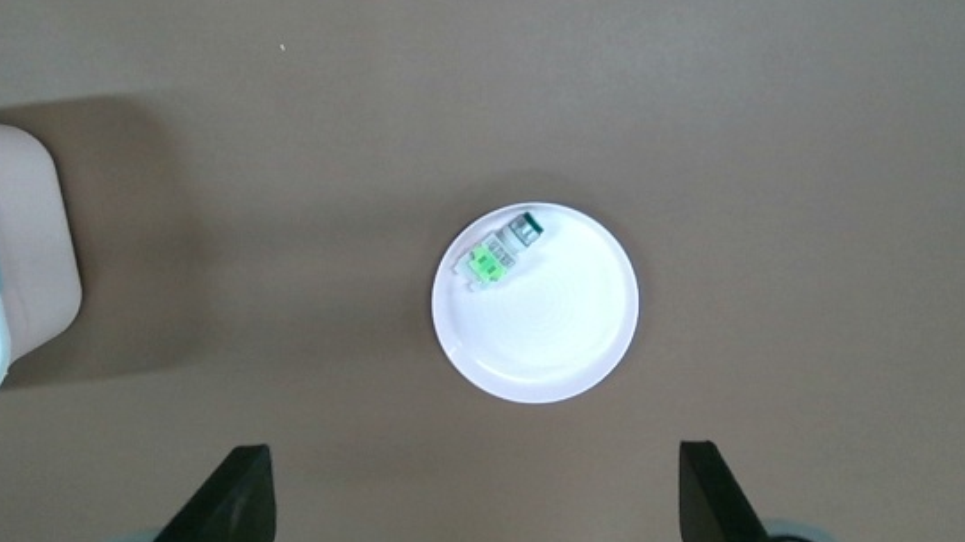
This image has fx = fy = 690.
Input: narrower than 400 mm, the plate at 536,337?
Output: Yep.
